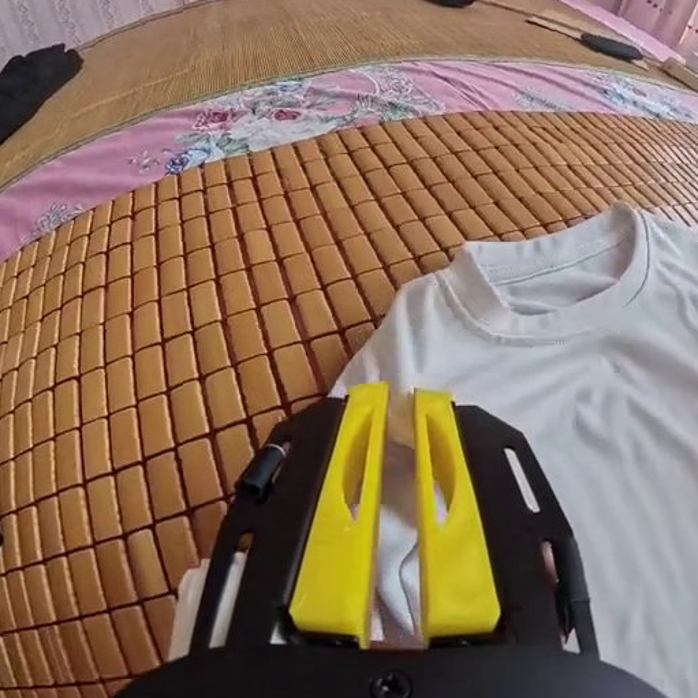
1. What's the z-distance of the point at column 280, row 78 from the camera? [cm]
46.8 cm
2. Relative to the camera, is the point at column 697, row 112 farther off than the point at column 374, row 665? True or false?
true
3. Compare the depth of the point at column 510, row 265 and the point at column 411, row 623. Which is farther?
the point at column 510, row 265
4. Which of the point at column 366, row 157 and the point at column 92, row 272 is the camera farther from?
the point at column 366, row 157
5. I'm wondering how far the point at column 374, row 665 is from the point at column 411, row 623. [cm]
13.2 cm
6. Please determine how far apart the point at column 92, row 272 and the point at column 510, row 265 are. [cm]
34.0 cm
